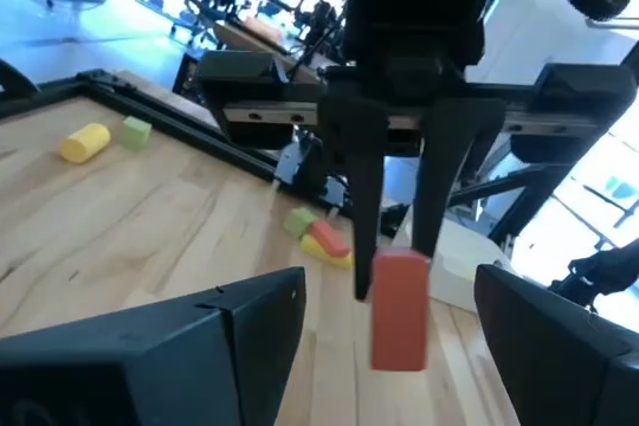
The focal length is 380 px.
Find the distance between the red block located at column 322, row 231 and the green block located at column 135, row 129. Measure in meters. 0.282
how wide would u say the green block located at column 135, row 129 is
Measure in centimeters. 3.5
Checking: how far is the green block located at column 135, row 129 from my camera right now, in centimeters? 50.4
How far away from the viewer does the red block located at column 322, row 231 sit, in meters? 0.531
